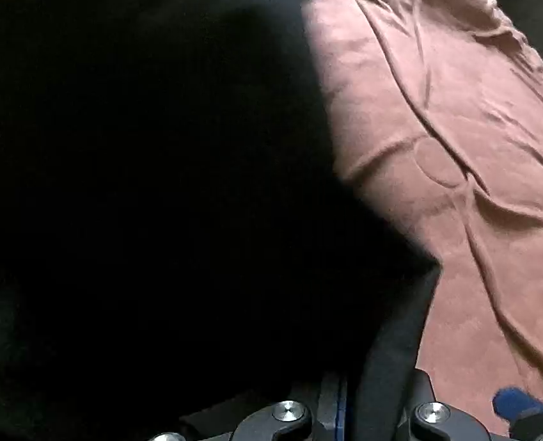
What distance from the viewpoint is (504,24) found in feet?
1.62

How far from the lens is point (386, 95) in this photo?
30.8 cm

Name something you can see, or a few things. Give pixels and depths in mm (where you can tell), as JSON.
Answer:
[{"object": "black pants", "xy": [110, 145]}, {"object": "brown blanket", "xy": [481, 145], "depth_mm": 335}]

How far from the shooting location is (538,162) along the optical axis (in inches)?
14.71

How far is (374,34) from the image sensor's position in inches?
13.81

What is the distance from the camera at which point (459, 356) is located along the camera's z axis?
21.7 cm

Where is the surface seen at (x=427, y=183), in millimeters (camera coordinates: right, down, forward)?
(116, -28, 276)

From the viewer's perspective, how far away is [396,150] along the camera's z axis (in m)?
0.28

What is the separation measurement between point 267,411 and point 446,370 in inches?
6.76

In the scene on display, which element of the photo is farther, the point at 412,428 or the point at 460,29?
the point at 460,29

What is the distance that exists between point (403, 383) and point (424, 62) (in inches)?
14.23

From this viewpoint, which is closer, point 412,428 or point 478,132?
point 412,428

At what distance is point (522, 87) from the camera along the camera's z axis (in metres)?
0.46

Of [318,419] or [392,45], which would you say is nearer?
[318,419]

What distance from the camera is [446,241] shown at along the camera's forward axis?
25.5 centimetres

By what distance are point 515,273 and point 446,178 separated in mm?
100

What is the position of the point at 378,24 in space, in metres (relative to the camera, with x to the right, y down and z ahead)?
(0.102, -0.204, 0.360)

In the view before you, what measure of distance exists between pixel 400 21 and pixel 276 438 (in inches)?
17.19
